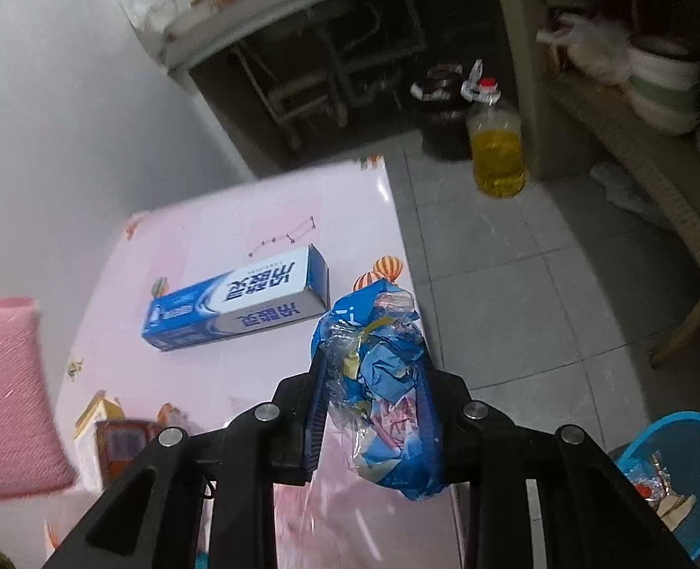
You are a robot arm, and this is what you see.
Along the optical axis, the oil bottle located at (497,145) is offset behind the crumpled blue plastic wrapper located at (377,388) by twenty-seven inches.
Out of point (333,6) and point (260,106), closest to the camera is point (333,6).
The distance of the crumpled blue plastic wrapper located at (377,388) from the oil bottle located at (497,145) is about thirty-five inches.
